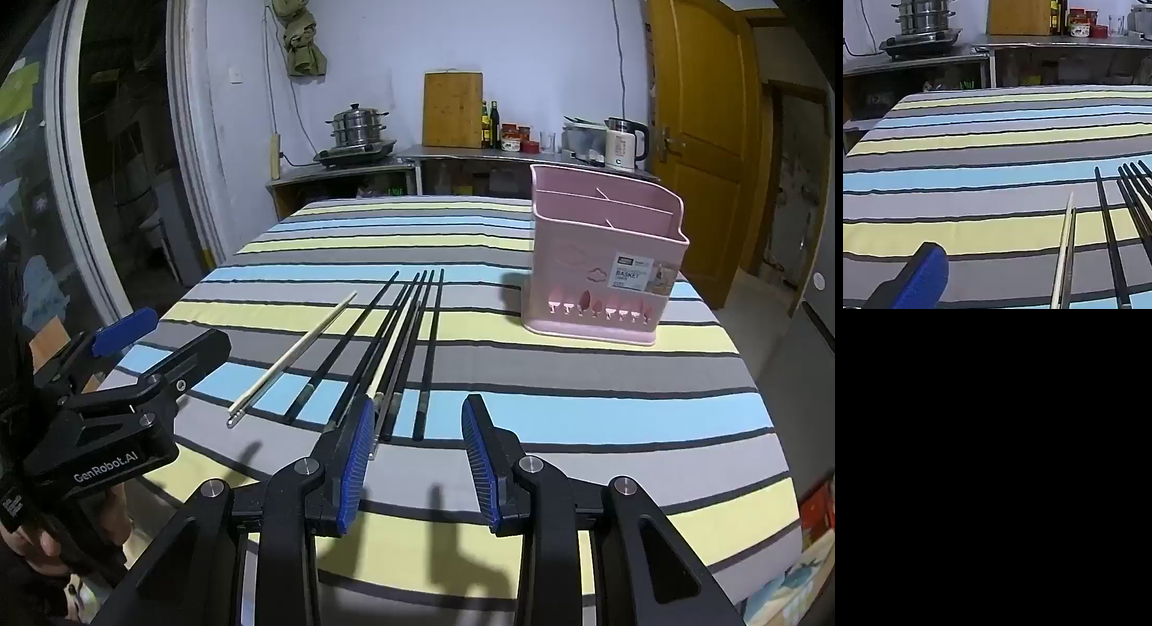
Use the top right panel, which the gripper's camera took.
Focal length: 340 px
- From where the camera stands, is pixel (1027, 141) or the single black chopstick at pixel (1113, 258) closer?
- the single black chopstick at pixel (1113, 258)
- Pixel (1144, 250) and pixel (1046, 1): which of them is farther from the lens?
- pixel (1046, 1)
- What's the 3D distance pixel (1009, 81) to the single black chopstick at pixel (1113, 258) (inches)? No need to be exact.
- 59 in
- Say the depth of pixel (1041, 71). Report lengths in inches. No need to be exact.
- 66 in
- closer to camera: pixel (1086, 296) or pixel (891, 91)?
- pixel (1086, 296)
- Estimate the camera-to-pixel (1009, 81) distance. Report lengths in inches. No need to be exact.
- 66 in
